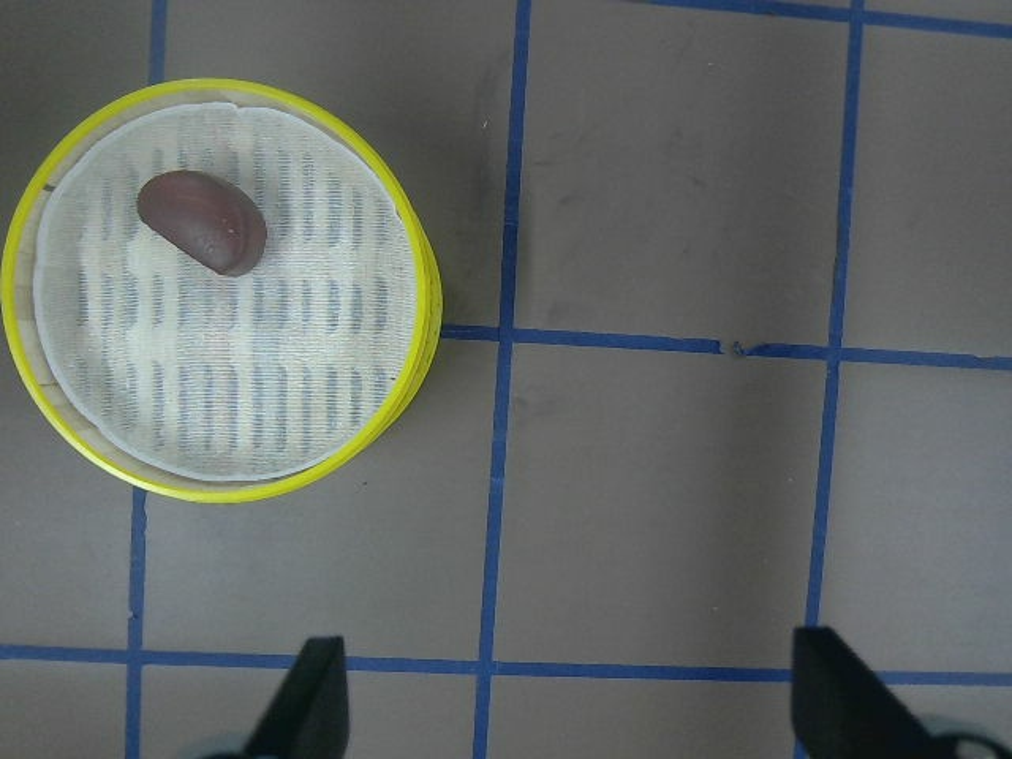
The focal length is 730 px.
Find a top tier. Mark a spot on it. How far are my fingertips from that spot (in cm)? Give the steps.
Where the fingertips would meet: pixel (564, 649), depth ≈ 16.0 cm
Top tier: pixel (317, 348), depth ≈ 41.8 cm
Ahead = object depth − fingertip depth = 41.8 − 16.0 = 25.8 cm
Right of the fingertips ≈ -12.4 cm
Down from the fingertips ≈ -7.5 cm
Straight-line distance = √(ahead² + right² + down²) = √(25.8² + (-12.4)² + (-7.5)²) = 29.6 cm
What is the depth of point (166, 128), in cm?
39.4
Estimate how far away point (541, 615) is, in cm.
52.6
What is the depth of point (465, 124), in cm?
50.1
